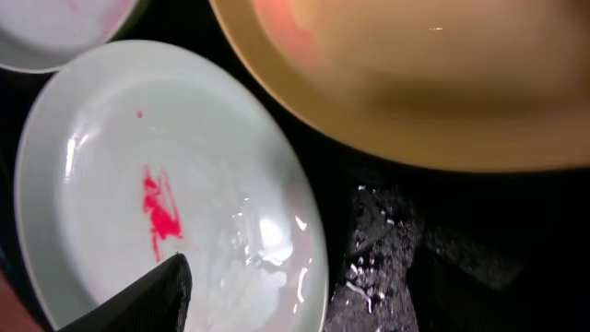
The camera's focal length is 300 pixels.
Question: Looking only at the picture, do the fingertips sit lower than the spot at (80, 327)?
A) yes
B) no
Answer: B

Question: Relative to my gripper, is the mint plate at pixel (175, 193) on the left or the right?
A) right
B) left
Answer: B

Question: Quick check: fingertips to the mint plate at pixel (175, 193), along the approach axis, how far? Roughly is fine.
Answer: 2 inches

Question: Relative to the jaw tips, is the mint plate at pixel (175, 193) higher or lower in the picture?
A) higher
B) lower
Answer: A

